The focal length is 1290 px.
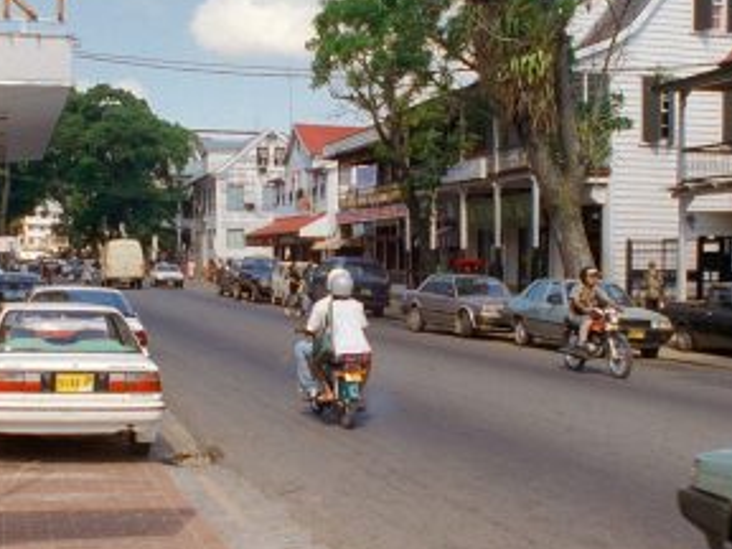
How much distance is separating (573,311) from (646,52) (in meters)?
17.6

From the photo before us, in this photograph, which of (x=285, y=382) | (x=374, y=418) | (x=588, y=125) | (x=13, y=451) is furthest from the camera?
(x=588, y=125)

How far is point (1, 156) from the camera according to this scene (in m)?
26.9

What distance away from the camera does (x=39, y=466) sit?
35.6 ft

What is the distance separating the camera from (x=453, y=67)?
1648 inches

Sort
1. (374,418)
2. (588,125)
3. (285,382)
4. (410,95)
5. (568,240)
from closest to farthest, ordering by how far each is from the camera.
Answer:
(374,418) < (285,382) < (568,240) < (588,125) < (410,95)

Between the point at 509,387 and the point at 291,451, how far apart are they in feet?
20.3

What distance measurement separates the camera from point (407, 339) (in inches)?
1089

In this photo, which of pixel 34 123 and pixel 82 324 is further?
pixel 34 123

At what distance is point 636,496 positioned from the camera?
382 inches

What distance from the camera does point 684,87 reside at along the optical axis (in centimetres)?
2936

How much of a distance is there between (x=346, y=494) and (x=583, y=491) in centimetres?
182

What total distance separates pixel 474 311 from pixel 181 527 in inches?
794

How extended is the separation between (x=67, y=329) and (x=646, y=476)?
5.28m

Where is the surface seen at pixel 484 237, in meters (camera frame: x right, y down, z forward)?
(4.07, -1.26, 44.73)

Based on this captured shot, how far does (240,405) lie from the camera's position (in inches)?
613

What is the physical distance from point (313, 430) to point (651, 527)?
17.5 ft

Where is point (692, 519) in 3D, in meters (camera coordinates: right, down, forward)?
(1.68, 1.27, 6.64)

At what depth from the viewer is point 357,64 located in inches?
1602

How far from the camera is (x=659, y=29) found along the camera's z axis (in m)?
36.3

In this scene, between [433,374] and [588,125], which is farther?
[588,125]

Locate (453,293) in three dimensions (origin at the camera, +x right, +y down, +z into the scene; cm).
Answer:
(198, 44, 2930)

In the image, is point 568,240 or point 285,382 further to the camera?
point 568,240
